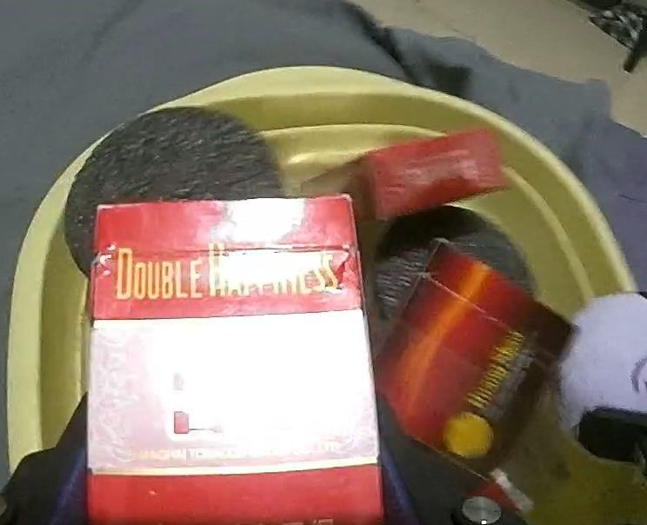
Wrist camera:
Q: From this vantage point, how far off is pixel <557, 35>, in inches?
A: 57.5 in
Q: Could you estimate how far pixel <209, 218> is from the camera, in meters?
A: 0.107 m
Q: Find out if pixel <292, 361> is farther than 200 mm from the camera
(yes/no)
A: No
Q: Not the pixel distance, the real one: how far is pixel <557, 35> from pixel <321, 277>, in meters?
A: 1.706 m
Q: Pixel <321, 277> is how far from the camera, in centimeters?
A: 10.6 cm
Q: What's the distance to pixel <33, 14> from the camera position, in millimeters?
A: 303 mm
